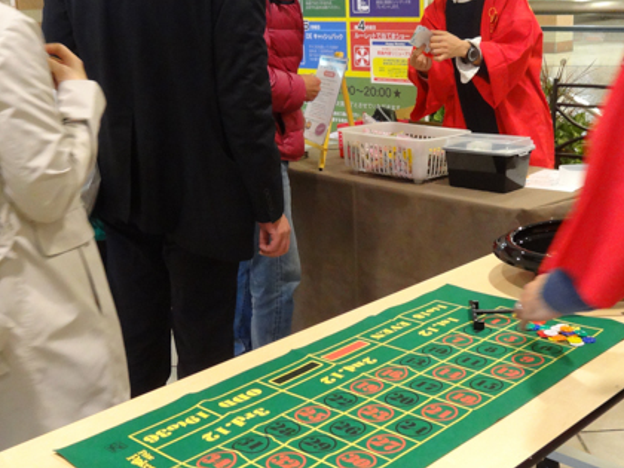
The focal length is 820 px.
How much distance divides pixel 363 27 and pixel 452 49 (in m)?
1.25

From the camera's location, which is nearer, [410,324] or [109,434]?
[109,434]

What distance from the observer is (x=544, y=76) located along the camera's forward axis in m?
4.21

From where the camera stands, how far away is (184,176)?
6.80 feet

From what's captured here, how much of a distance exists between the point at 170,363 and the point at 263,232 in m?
0.47

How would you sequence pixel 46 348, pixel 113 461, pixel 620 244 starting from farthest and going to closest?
pixel 46 348
pixel 113 461
pixel 620 244

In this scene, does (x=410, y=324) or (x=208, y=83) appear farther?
(x=208, y=83)

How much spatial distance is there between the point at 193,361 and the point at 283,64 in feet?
3.31

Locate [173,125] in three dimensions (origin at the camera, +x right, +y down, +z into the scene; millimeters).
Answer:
(-342, -269, 2049)

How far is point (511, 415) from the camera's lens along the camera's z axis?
4.15ft

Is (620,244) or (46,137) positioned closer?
(620,244)

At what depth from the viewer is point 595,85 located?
396 cm

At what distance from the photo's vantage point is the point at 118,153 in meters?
2.06

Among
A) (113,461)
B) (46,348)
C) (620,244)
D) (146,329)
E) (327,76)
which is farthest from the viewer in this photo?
(327,76)

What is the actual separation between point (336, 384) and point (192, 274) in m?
0.86

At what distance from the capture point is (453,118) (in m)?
3.30

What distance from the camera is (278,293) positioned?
9.12ft

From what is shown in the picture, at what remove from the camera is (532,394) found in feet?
4.36

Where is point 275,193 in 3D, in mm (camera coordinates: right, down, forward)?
(-94, -105, 2154)

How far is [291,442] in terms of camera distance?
122 centimetres

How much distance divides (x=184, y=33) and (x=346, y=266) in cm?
126

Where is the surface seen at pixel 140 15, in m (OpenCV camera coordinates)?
(-0.40, -0.52, 1.96)

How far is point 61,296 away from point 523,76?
221cm
